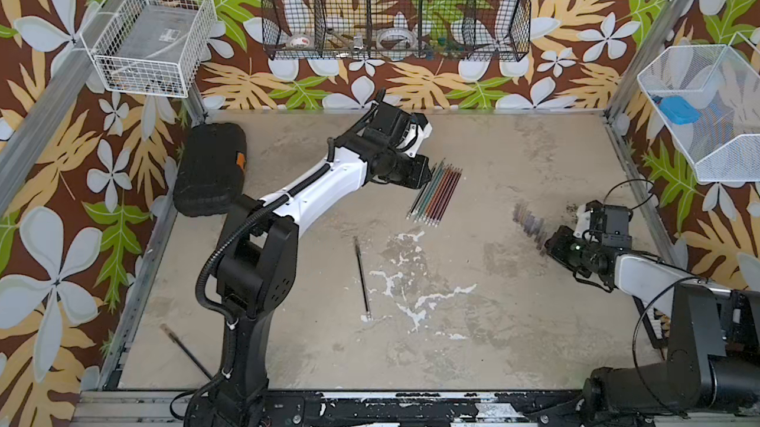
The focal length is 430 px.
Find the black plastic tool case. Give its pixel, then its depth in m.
(211, 173), 1.019 m
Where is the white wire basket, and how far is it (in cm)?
(141, 53), 83.0 cm
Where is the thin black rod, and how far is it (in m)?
(175, 339), 0.841 m
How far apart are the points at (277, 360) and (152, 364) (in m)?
0.237
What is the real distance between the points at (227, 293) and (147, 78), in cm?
45.8
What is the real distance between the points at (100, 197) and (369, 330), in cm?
58.9
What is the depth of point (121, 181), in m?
0.901
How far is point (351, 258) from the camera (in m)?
0.955
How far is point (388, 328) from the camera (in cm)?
86.1
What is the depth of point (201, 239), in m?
0.980
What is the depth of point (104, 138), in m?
0.847
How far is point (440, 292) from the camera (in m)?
0.905
